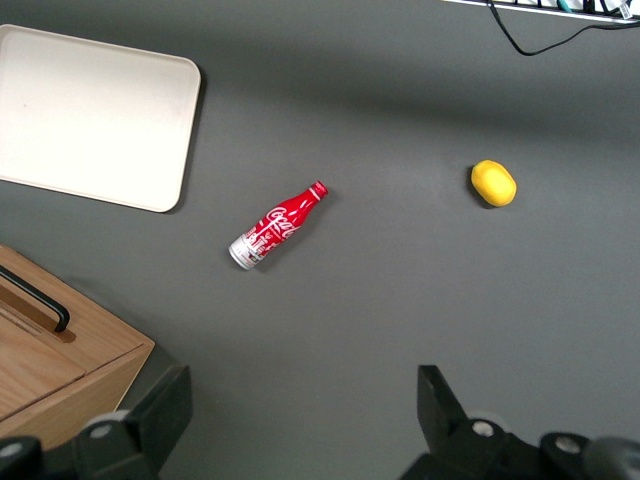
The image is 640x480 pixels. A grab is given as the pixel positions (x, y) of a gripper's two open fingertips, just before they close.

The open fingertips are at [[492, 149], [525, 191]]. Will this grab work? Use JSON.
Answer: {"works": false, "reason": "slips"}

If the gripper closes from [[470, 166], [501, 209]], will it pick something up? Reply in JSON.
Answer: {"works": true}

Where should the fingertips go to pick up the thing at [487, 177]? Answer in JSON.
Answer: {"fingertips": [[487, 157], [499, 209]]}

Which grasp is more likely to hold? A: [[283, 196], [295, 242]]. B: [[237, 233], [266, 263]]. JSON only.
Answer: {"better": "A", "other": "off_balance"}

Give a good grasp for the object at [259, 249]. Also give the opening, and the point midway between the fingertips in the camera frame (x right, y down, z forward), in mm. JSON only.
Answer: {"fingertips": [[267, 207], [294, 240]], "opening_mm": 72, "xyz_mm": [-74, -28, 660]}

